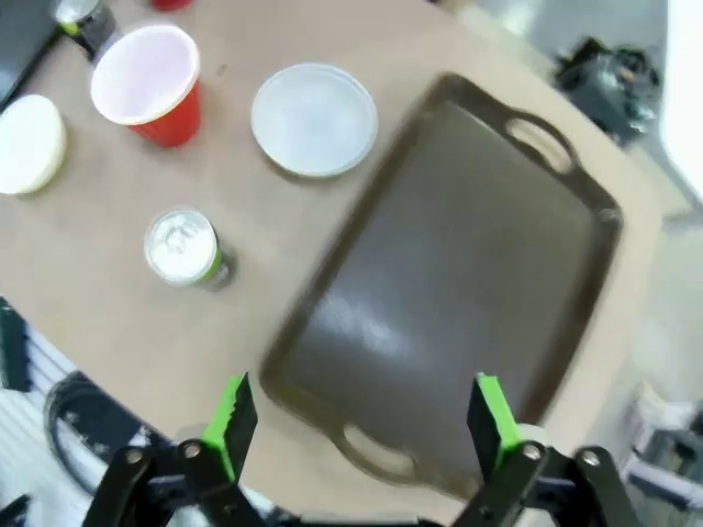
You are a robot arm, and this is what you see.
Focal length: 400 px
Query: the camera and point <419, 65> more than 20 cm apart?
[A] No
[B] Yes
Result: [B] Yes
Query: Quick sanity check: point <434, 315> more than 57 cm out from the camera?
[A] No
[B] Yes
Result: [A] No
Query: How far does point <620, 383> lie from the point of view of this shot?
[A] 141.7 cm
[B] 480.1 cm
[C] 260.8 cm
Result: [A] 141.7 cm
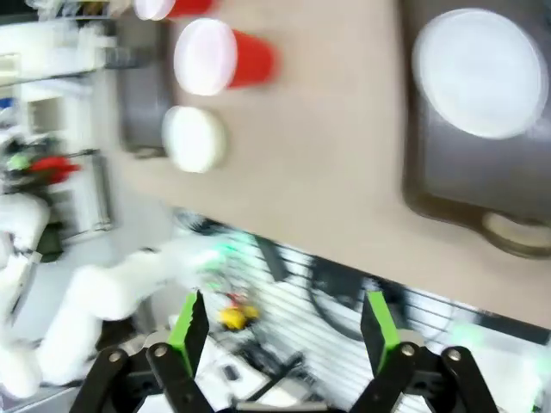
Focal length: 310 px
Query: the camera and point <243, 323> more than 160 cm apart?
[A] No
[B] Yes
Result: [A] No
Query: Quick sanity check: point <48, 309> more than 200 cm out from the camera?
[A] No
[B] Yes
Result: [B] Yes
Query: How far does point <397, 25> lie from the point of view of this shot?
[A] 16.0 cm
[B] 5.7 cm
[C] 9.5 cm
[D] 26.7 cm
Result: [D] 26.7 cm
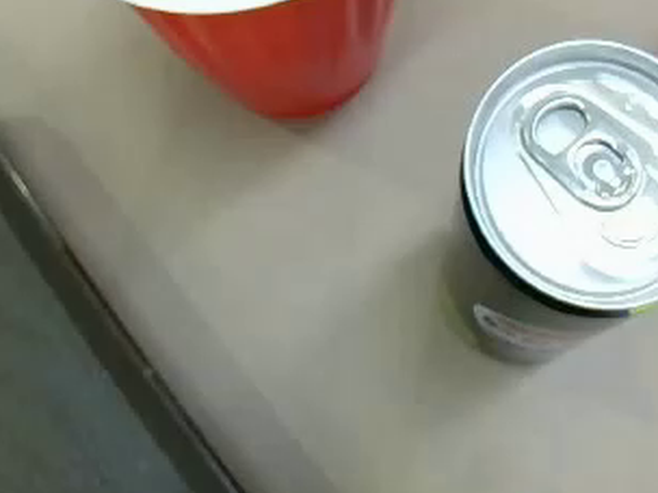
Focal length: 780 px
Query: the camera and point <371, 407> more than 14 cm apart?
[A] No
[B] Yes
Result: [B] Yes
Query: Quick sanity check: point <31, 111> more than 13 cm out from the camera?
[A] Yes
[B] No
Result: [A] Yes
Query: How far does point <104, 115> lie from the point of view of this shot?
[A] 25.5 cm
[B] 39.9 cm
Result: [A] 25.5 cm
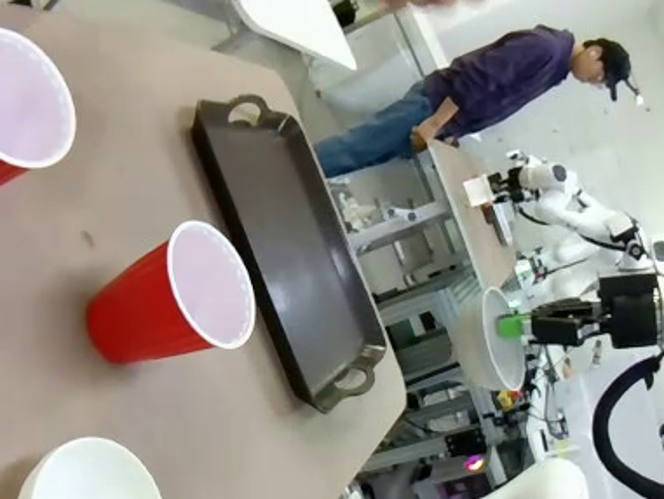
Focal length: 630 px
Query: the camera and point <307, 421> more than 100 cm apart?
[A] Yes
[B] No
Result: [B] No
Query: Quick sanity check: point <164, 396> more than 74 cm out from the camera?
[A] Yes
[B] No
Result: [B] No
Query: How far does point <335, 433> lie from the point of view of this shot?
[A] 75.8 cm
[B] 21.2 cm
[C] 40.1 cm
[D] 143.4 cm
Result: [A] 75.8 cm
